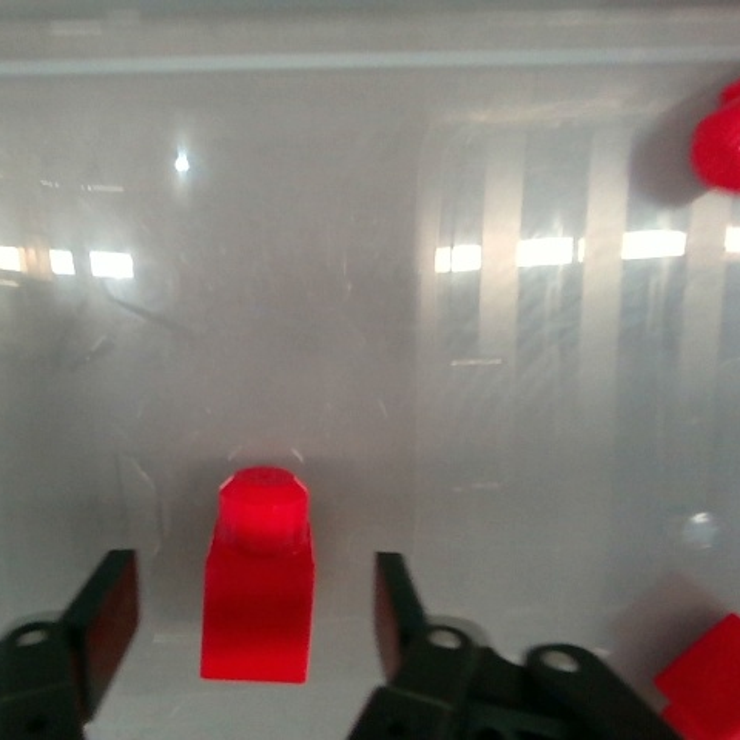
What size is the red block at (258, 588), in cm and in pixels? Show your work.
True size ≈ 6.0 cm
Edges: (253, 682), (265, 465)
Size in pixels = √((265 - 253)² + (682 - 465)²) = 217 px
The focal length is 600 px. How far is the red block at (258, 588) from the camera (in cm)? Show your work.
Distance = focal length × true size / size in pixels = 600 × 6.0 / 217 = 16.6 cm
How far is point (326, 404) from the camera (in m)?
0.186
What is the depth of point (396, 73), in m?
0.172
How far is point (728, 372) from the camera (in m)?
0.186
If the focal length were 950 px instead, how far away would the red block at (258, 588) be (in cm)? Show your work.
Distance = focal length × true size / size in pixels = 950 × 6.0 / 217 = 26.3 cm
